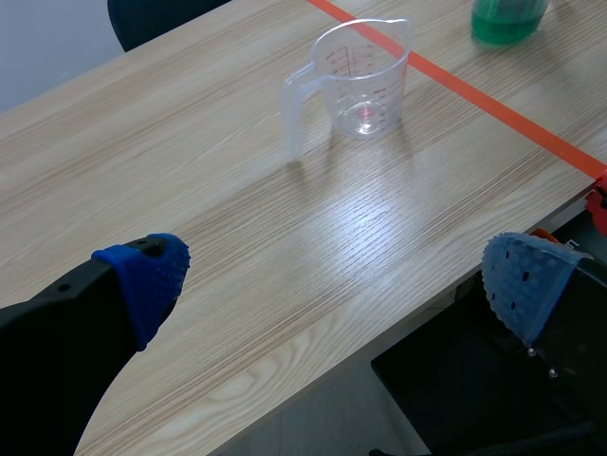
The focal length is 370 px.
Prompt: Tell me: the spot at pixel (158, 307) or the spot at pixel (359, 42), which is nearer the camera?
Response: The spot at pixel (158, 307)

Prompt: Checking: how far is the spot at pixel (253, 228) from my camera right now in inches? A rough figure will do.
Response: 14 inches

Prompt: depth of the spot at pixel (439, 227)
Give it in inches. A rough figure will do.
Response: 13 inches

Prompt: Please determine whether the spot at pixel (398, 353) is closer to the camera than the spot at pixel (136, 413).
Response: No

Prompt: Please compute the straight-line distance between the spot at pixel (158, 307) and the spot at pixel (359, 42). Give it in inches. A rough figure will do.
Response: 14 inches

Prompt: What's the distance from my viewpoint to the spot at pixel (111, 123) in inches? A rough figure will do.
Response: 20 inches

